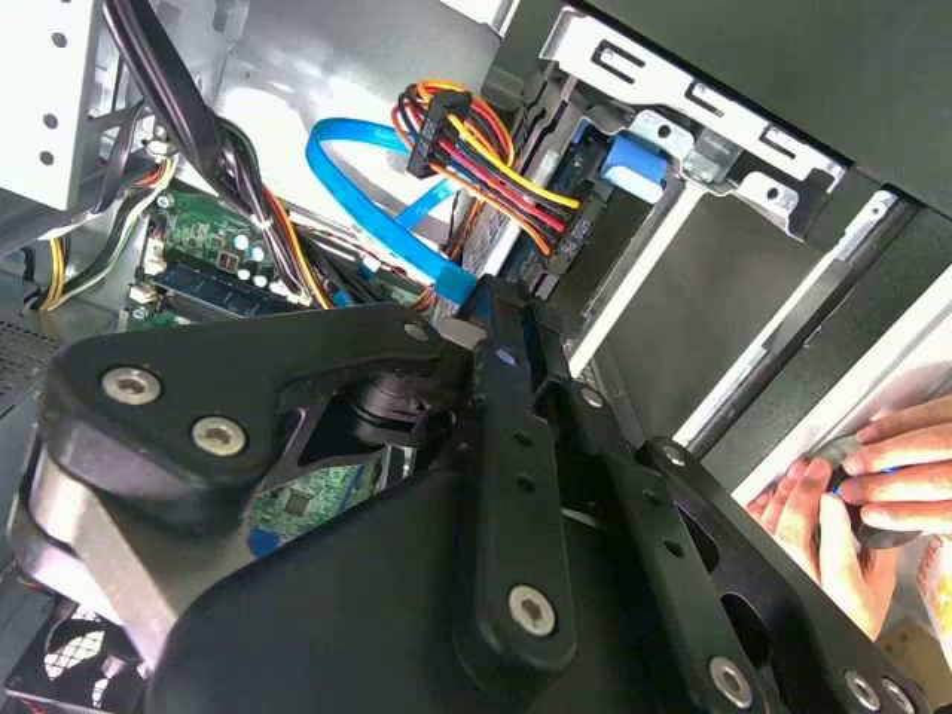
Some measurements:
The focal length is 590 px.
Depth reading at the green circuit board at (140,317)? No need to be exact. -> approximately 34 centimetres
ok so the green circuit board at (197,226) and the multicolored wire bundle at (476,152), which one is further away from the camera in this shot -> the green circuit board
